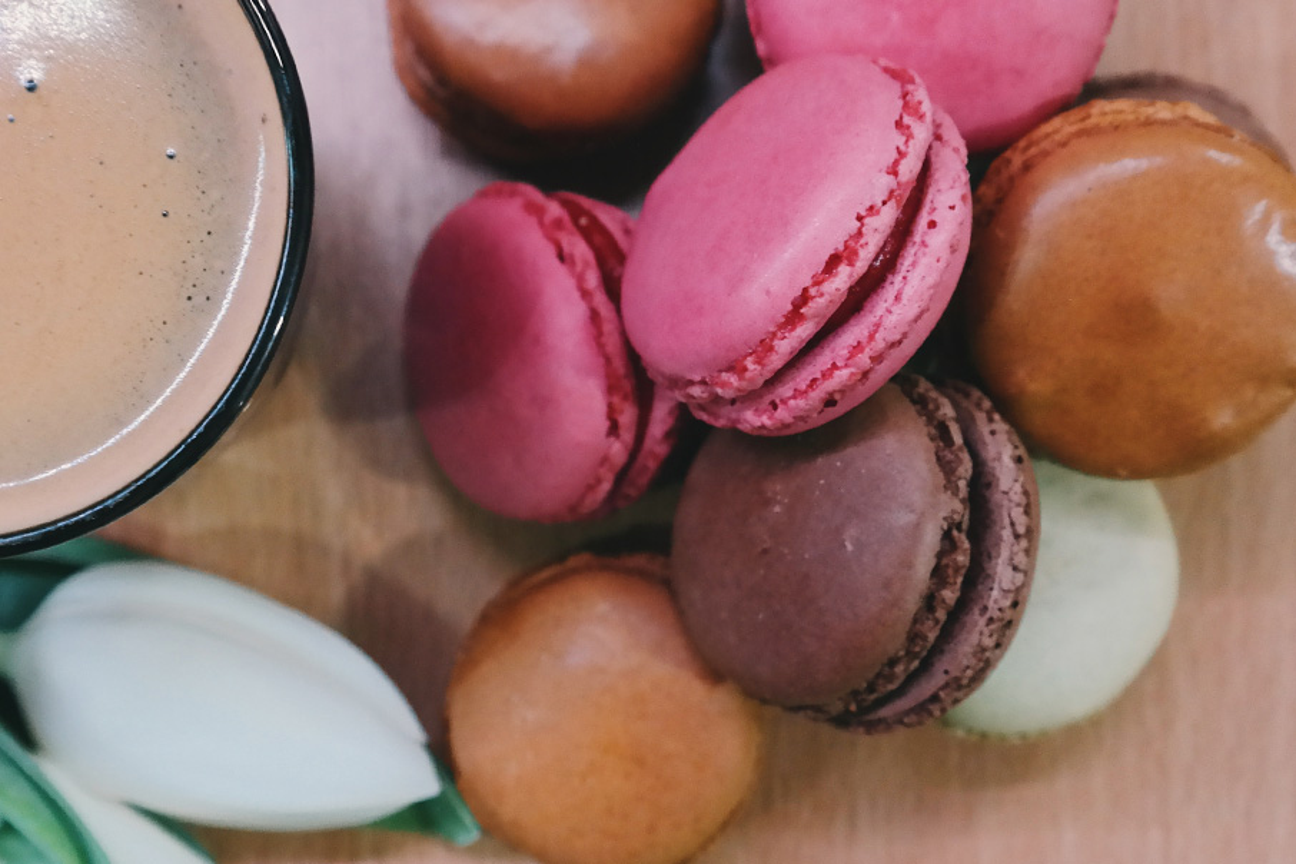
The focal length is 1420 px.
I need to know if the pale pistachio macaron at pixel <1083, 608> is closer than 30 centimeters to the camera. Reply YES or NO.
YES

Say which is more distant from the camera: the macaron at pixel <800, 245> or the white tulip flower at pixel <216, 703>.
the white tulip flower

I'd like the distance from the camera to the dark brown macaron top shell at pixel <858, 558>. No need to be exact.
16 centimeters

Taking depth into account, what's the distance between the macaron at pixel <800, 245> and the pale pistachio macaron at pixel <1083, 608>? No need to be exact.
7 centimeters

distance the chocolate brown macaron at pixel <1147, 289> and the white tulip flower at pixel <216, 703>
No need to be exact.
12 centimeters

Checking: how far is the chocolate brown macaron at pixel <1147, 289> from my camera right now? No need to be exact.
16 centimeters

